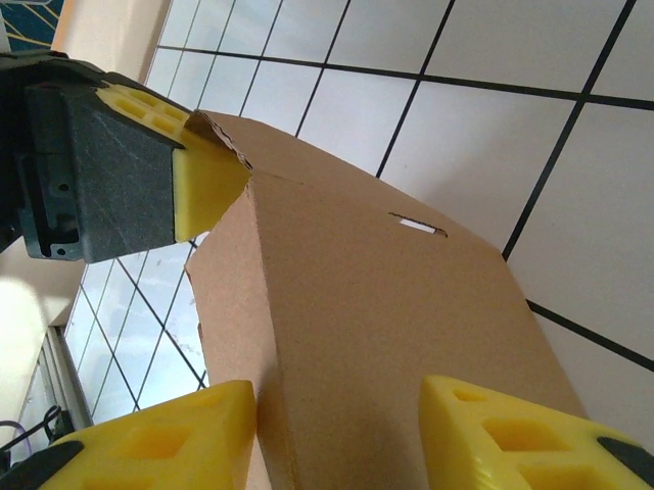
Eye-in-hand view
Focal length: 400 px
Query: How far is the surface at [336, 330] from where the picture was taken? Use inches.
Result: 4.0 in.
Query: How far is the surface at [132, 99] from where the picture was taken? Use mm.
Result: 145 mm.
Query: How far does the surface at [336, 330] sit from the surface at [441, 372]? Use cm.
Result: 4.1 cm.
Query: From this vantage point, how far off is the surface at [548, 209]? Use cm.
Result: 19.3 cm.
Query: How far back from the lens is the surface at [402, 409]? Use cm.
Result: 10.1 cm.
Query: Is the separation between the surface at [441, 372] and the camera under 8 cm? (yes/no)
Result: No.
